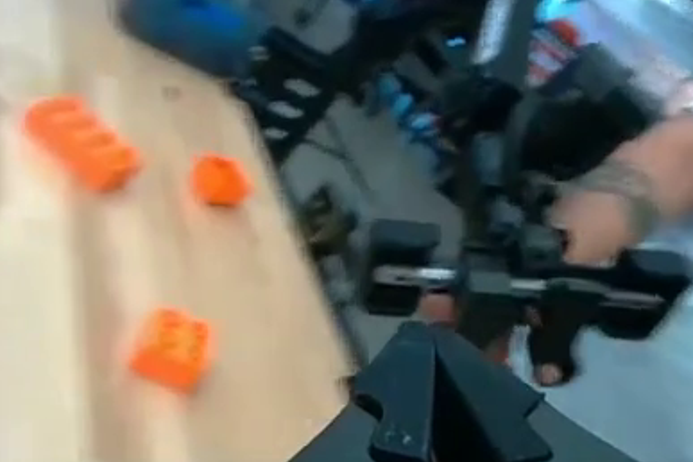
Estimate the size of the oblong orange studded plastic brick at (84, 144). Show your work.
True span ≈ 7.0 cm
Opposite edges: (39, 102), (124, 181)
Span in the image = sqrt((124 - 39)^2 + (181 - 102)^2) = 116 px
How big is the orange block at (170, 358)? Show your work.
True span ≈ 3.8 cm
Opposite edges: (161, 384), (187, 316)
Span in the image = sqrt((187 - 161)^2 + (384 - 316)^2) = 73 px
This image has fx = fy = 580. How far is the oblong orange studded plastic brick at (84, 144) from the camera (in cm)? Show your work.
Distance = focal length * true span / span in the image = 580 * 7.0 / 116 = 35.0 cm
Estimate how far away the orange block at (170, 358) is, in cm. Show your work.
Distance = focal length * true span / span in the image = 580 * 3.8 / 73 = 30.2 cm
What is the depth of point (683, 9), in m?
4.24
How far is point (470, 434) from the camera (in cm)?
7.4
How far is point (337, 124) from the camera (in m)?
3.51
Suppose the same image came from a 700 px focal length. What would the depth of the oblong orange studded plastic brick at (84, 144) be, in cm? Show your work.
Distance = focal length * true span / span in the image = 700 * 7.0 / 116 = 42.2 cm
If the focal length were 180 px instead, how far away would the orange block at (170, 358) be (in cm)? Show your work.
Distance = focal length * true span / span in the image = 180 * 3.8 / 73 = 9.4 cm
